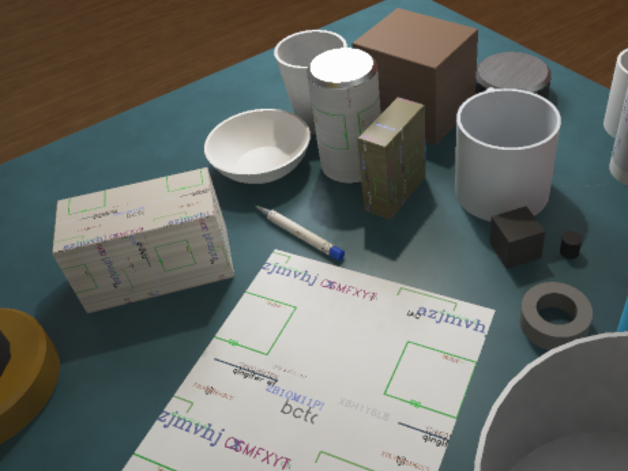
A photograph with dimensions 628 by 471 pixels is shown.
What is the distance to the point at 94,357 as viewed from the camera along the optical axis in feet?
1.878

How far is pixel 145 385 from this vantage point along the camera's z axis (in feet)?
1.791

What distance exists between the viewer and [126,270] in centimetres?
58.0

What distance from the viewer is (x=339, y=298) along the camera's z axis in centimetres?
58.0

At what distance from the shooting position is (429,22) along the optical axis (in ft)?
2.302

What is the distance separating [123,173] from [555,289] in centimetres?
46.4

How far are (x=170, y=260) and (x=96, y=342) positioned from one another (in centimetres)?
9.1

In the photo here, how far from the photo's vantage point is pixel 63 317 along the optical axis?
607mm

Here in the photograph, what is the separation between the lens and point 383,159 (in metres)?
0.586

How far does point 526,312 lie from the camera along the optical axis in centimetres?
52.0

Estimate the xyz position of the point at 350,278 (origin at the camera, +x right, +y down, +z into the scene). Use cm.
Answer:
(3.3, 3.8, 59.4)

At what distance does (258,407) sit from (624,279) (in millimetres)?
322

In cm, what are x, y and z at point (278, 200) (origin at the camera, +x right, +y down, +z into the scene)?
(-3.5, -3.5, 67.8)

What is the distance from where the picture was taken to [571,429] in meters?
0.455

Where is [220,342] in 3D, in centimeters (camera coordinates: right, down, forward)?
(-7.7, 8.8, 56.5)
